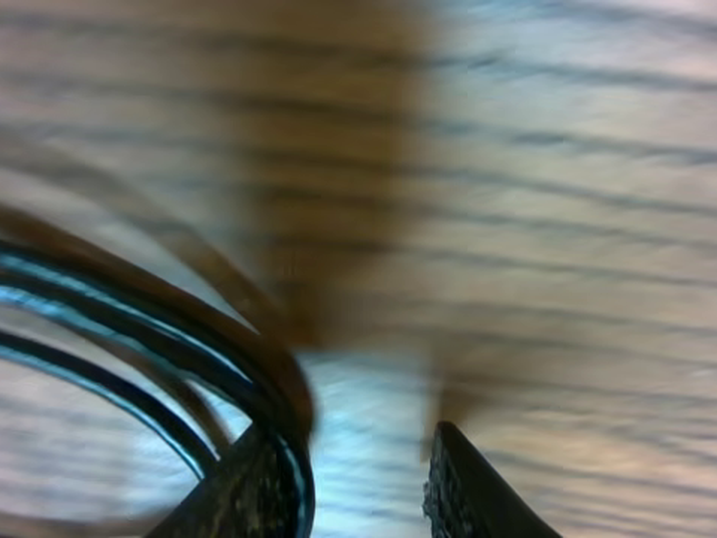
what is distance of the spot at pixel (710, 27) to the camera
0.072 m
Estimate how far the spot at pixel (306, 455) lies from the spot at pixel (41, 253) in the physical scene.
0.061 m
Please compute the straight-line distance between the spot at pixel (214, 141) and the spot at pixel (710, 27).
0.078 m
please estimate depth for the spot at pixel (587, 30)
0.071 m
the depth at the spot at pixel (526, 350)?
0.093 m
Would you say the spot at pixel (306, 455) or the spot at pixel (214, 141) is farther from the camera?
the spot at pixel (306, 455)
